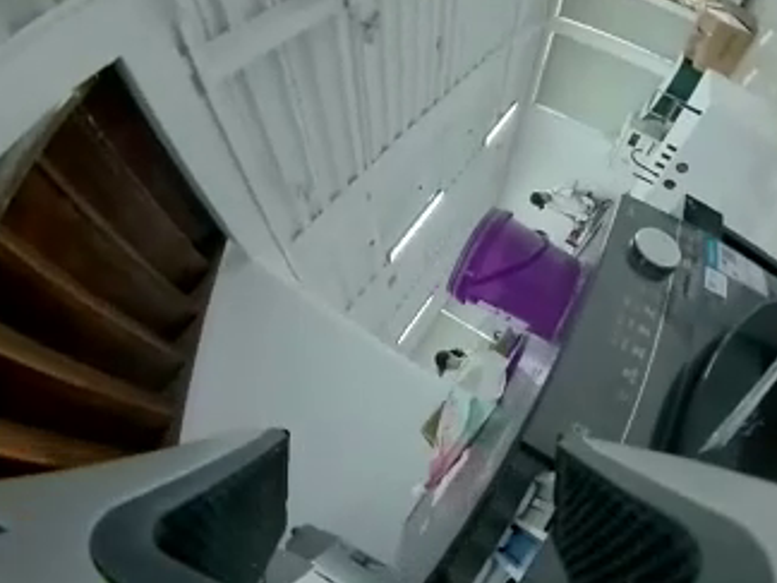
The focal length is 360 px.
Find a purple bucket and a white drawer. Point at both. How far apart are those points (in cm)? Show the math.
Purple bucket: at (516, 274), depth ≈ 50.2 cm
White drawer: at (512, 533), depth ≈ 27.2 cm
Offset in the image plane ≈ 22.9 cm
Depth offset = 50.2 − 27.2 = 23.0 cm
Total distance = √(offset in the image plane² + depth offset²) = √(22.9² + 23.0²) = 32.5 cm
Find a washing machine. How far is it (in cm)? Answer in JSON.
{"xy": [660, 327], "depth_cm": 36.1}
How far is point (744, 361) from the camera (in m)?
0.304
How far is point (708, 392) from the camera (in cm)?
29.9
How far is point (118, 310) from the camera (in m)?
1.280
